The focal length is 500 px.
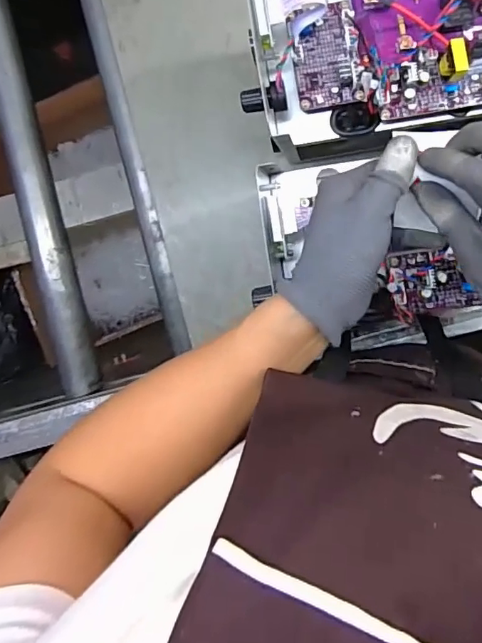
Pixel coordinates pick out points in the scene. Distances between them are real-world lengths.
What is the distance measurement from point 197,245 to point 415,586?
483mm

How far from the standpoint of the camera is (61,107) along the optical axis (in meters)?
1.22

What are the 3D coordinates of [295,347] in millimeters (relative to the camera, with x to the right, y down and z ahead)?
(35, 9, 320)

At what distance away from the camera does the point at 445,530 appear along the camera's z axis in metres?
0.21

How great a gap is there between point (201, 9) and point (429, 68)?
0.33 m

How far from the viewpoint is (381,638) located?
0.616 ft

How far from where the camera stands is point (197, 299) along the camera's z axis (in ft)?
2.10

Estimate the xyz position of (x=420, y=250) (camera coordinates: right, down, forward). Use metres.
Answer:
(0.158, -0.067, 0.423)

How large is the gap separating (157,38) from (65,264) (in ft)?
1.03

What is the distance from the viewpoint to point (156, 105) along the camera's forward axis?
1.955 ft

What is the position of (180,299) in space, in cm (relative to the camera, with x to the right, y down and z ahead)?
(-7.1, -4.0, 64.3)

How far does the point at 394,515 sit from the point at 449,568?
25mm

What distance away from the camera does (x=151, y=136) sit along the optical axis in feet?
1.98

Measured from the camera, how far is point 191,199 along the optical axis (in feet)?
2.02

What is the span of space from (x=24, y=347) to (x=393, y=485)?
962mm

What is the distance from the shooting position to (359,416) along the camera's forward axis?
272 mm

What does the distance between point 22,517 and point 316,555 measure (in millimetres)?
193

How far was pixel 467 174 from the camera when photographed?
0.26m
